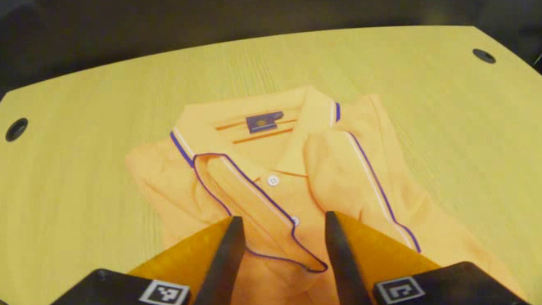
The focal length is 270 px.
Which one's further back, the point at <202, 132> or the point at <259, 65>?
point at <259, 65>
Depth check: which is nearer the camera, the orange polo shirt at <266, 173> or the point at <390, 189>?
point at <390, 189>
Where along the depth axis is the wooden counter at <495, 148>, counting from the camera (centimeters)? Digits only.
23
Depth estimate for the point at <202, 60>, please. Use centimeters. Digits only.
38
